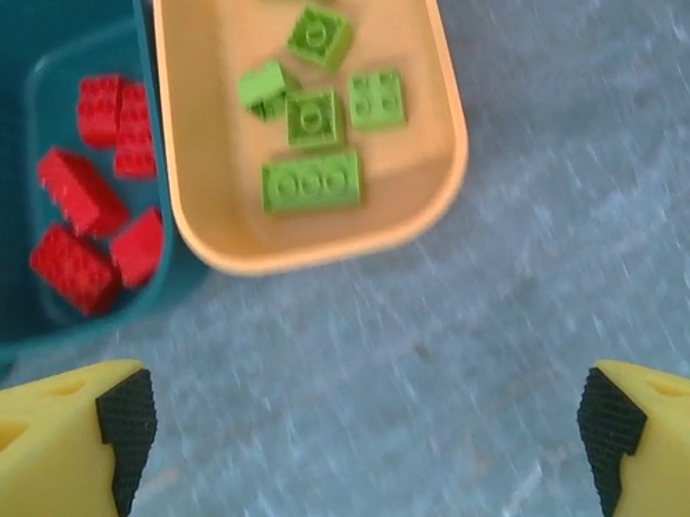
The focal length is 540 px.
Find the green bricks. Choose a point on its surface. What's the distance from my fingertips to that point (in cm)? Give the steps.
Where the fingertips would meet: pixel (366, 385), depth ≈ 9.3 cm
Green bricks: pixel (313, 120), depth ≈ 33.4 cm
Forward = object depth - fingertip depth = 33.4 - 9.3 = 24.1 cm
Right of the fingertips ≈ -3.2 cm
Down from the fingertips ≈ -7.4 cm
Straight-line distance = sqrt(forward^2 + right^2 + down^2) = sqrt(24.1^2 + (-3.2)^2 + (-7.4)^2) = 25.4 cm
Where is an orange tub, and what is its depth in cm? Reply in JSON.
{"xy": [449, 105], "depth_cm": 26.6}
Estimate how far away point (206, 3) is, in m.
0.373
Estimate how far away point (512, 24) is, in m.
0.334
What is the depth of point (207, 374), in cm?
34.0
